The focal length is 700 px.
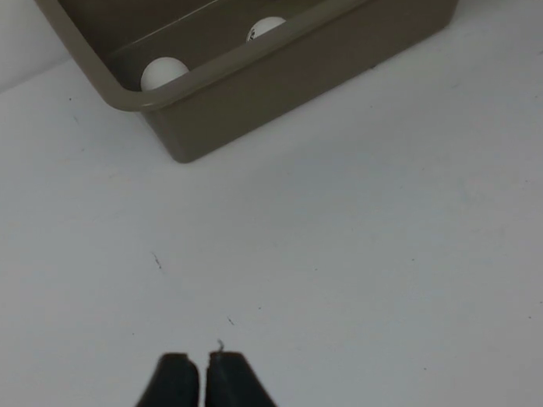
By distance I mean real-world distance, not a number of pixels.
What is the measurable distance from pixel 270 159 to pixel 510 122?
0.520 feet

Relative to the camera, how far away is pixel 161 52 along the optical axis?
59.9cm

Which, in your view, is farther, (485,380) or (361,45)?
(361,45)

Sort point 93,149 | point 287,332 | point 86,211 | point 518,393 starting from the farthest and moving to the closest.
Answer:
1. point 93,149
2. point 86,211
3. point 287,332
4. point 518,393

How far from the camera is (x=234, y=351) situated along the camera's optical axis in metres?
0.412

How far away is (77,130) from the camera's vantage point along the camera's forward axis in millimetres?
551

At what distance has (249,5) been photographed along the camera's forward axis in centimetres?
62.4

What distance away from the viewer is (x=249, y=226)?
461mm

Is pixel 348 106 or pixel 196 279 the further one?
pixel 348 106

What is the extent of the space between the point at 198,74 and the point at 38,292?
0.176 m

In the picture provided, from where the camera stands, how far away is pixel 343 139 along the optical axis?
50.3 centimetres

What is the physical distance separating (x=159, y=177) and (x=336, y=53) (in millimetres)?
150

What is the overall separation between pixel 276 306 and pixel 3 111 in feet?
1.037

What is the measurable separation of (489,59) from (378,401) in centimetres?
28.1

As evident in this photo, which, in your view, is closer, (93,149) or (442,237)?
(442,237)

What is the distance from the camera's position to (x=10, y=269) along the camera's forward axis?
1.522 feet

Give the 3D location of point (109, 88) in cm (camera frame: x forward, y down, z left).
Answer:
(43.1, -7.2, 10.0)

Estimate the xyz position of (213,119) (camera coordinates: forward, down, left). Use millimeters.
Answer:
(477, -57, 39)

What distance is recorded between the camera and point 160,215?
47.9 centimetres

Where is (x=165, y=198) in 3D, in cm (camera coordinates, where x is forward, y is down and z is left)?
(48.8, -0.4, 7.4)

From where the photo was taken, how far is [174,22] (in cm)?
62.2

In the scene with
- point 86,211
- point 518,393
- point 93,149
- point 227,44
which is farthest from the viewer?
point 227,44

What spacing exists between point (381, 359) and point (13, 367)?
8.55 inches
